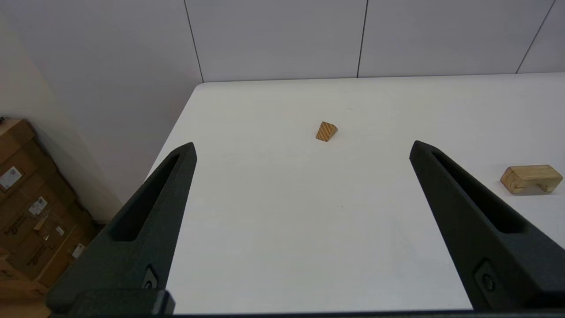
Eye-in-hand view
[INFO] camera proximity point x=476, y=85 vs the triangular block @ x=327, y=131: triangular block @ x=327, y=131
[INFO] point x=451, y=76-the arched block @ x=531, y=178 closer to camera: arched block @ x=531, y=178
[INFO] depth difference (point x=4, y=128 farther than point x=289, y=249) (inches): 19.0
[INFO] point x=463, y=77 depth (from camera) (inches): 28.4
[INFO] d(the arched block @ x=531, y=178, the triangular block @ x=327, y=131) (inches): 12.4
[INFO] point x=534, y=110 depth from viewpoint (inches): 23.6
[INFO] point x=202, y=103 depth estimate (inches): 25.7
